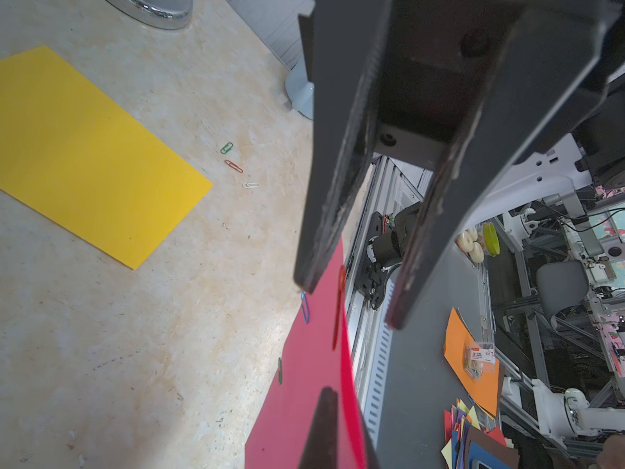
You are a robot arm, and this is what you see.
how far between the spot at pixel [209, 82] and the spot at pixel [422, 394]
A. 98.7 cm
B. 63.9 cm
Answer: B
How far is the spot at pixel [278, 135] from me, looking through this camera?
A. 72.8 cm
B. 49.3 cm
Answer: B
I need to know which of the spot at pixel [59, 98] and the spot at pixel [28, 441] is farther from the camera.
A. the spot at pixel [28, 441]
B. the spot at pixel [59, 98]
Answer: B
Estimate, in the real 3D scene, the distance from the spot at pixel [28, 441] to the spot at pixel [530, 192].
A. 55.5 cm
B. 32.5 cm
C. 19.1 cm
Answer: A
